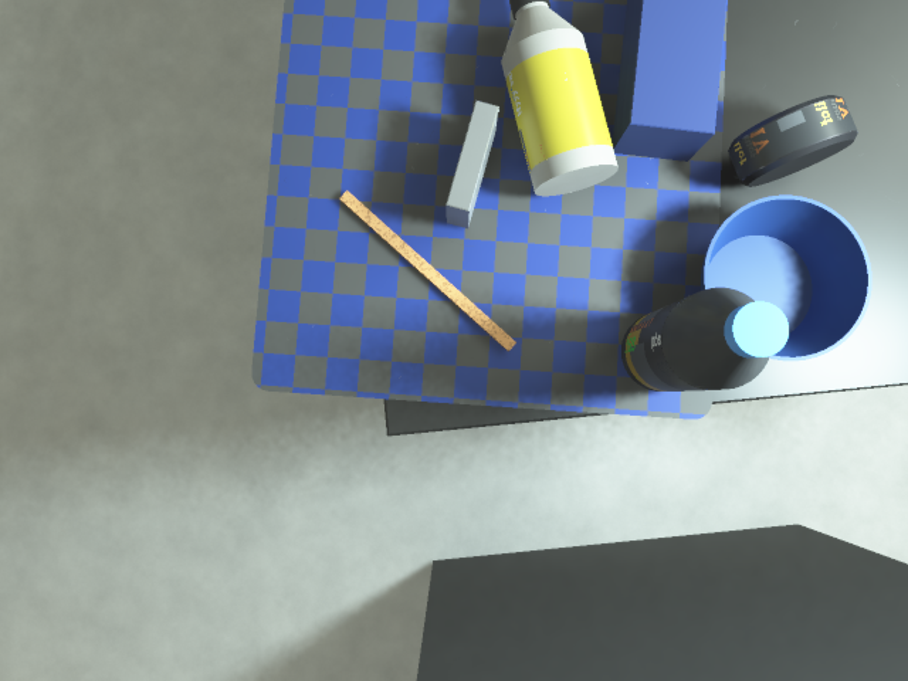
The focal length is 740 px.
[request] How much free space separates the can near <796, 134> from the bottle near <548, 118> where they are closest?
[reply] 9 cm
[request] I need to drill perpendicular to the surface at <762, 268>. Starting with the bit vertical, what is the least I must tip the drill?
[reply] 0°
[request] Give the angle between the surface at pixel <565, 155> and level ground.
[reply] 18°
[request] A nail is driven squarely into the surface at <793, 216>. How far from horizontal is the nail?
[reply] 16°
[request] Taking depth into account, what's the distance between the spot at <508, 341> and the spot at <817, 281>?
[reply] 25 cm
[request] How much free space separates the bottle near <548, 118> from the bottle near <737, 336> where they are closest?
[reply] 11 cm
